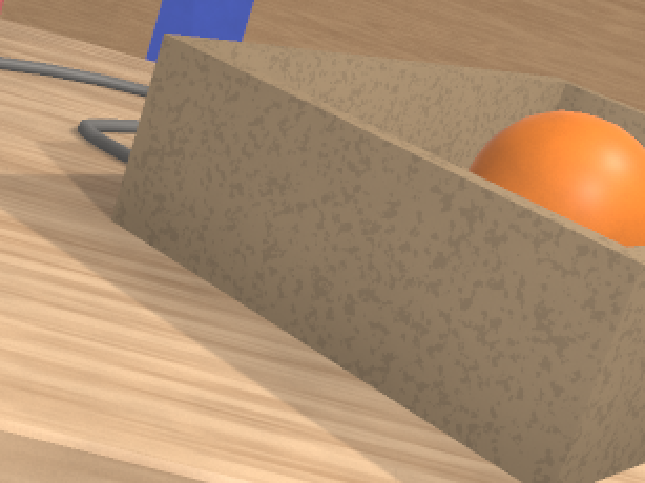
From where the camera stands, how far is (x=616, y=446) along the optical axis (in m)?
0.416

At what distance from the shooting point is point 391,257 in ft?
1.386

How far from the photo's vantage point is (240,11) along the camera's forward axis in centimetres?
197.4

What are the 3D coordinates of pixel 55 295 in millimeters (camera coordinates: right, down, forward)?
(-84, 17, 417)

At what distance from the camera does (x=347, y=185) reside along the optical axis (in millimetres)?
432

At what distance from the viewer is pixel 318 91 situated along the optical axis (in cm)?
54.7

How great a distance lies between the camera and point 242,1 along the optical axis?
1970 mm

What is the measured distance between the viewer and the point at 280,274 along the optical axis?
45.1cm

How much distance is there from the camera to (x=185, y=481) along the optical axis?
340 mm

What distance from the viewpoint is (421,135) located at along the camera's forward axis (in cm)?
61.9
